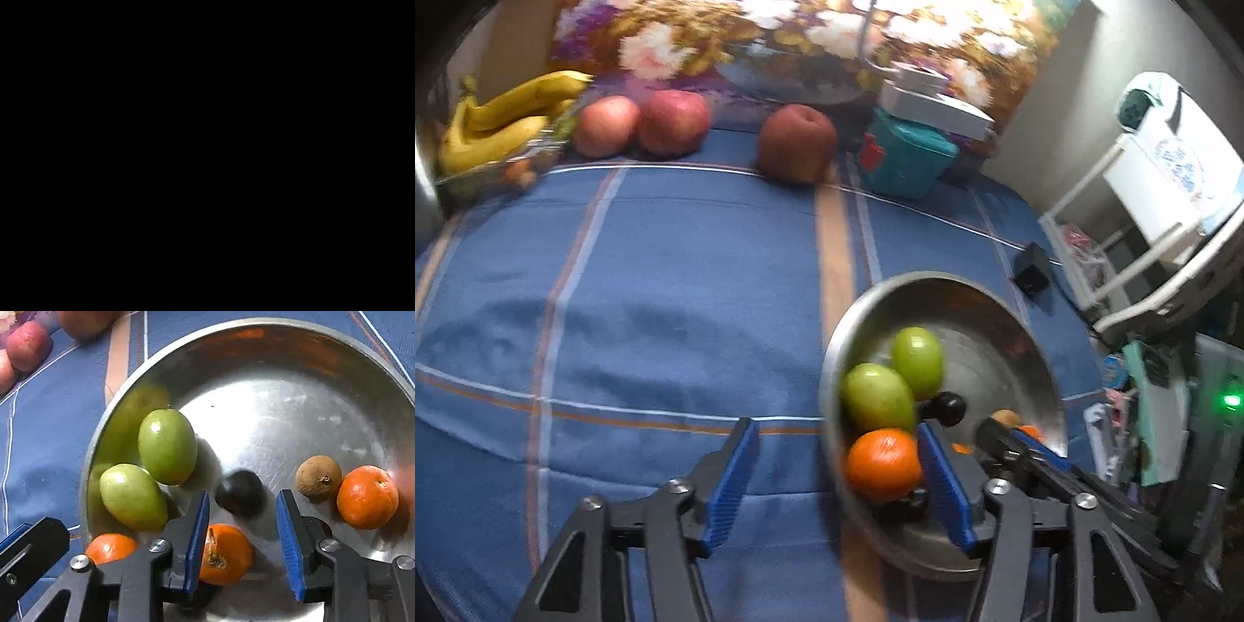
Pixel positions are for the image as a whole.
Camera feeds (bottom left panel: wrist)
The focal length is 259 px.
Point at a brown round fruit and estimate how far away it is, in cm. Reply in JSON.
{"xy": [319, 478], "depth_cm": 13.1}
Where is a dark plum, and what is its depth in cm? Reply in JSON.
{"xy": [242, 493], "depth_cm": 14.0}
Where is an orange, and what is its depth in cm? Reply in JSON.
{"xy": [367, 496], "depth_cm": 11.6}
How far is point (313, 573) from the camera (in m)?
0.071
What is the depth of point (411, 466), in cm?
12.8
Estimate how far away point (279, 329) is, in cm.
16.7
